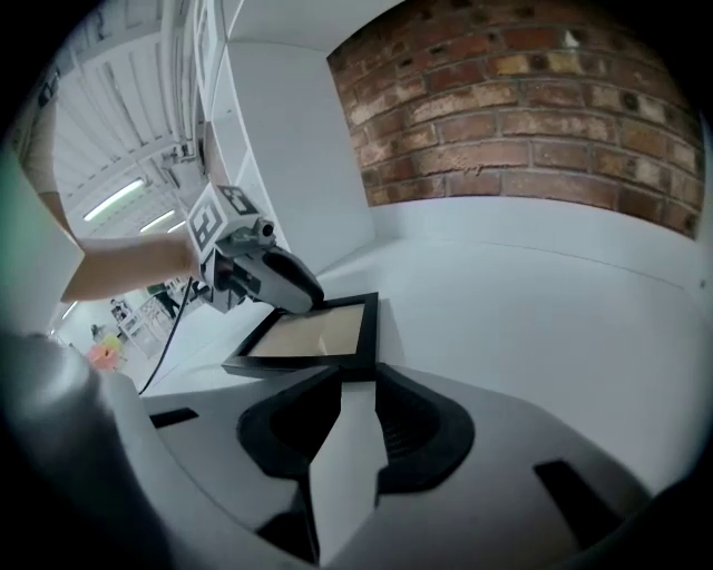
From this vantage point, how far off is pixel (301,147)?
=> 25.2 centimetres.
From this vantage point, how far off is pixel (328,147)?
=> 28.8 centimetres.
Would you say pixel (257,213) or pixel (257,317) is farther from the camera?
=> Pixel (257,317).
Roughly how far is pixel (328,147) from pixel (423,274) in the actual scene?
=> 31.3 centimetres.
Give the depth of pixel (271,157) relative to the camera.
=> 22.4 centimetres.
How far is pixel (257,213) away from pixel (271,157)?
=> 11.5 centimetres.
From the camera's point of view, is pixel (423,274) more than 10 centimetres away?
=> Yep.
